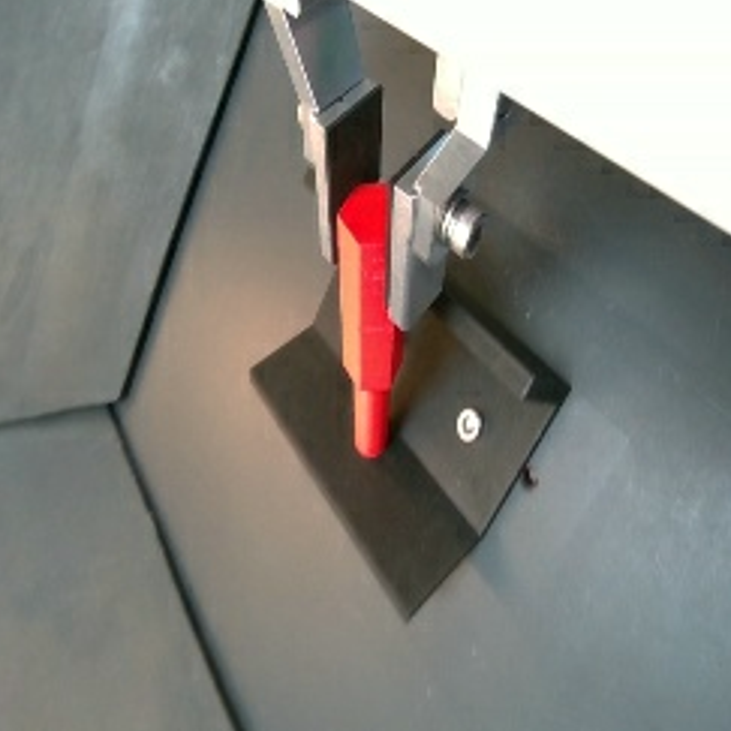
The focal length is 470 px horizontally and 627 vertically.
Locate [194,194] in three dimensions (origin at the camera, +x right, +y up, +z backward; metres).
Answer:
(-0.126, 0.095, -0.341)

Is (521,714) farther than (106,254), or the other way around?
(106,254)

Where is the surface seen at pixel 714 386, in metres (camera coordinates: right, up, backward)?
(0.115, -0.005, -0.157)

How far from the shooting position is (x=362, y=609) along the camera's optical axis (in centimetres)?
23.3

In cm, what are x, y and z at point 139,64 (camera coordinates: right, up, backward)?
(-15.2, 15.2, -30.9)

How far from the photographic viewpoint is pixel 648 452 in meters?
0.167

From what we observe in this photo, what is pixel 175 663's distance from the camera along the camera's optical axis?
0.293 metres

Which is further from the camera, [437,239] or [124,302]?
[124,302]

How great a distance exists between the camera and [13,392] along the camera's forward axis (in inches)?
14.67

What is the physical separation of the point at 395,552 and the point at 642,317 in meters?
0.113

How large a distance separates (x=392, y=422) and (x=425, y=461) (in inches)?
0.85

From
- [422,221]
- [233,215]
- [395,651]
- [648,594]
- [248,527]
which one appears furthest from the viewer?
[233,215]

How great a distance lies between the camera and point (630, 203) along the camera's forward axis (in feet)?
0.572

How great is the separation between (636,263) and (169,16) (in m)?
0.298

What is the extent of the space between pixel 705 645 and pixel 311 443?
15.3 cm

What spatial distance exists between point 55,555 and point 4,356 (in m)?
0.131

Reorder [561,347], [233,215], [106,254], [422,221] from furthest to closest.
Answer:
[106,254], [233,215], [561,347], [422,221]

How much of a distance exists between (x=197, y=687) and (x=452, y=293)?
245 millimetres

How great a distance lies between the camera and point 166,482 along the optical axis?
0.341 metres

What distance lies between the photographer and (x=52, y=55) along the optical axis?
307 millimetres

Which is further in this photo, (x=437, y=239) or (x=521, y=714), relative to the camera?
(x=521, y=714)

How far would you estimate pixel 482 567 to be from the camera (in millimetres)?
199

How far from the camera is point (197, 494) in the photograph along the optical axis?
319 millimetres
